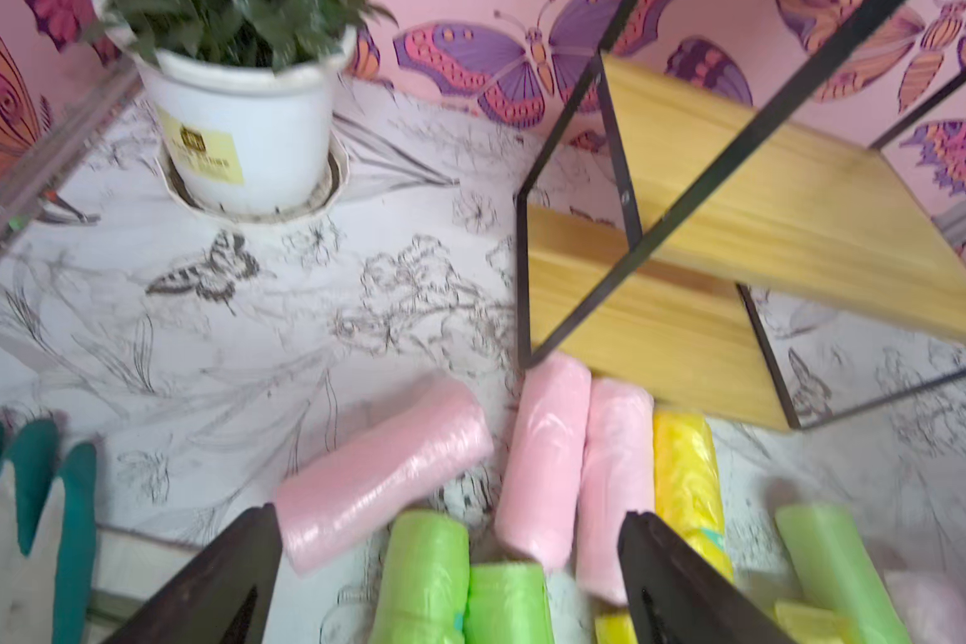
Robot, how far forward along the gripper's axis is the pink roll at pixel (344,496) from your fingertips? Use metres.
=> about 0.105 metres
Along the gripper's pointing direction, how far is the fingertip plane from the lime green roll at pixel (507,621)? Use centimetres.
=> about 6.7 centimetres
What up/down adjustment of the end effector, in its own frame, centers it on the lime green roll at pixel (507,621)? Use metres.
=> down by 0.164 metres
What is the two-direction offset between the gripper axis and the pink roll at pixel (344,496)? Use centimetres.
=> left by 6.2 centimetres, then down by 11.8 centimetres
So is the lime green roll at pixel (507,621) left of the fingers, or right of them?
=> right
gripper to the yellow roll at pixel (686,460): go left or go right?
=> right
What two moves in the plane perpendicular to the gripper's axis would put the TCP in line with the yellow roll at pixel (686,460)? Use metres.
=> right by 0.176 metres, then down by 0.157 metres
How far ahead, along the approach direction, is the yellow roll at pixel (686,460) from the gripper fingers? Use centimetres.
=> about 16.6 centimetres
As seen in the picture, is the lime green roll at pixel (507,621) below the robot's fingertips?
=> yes
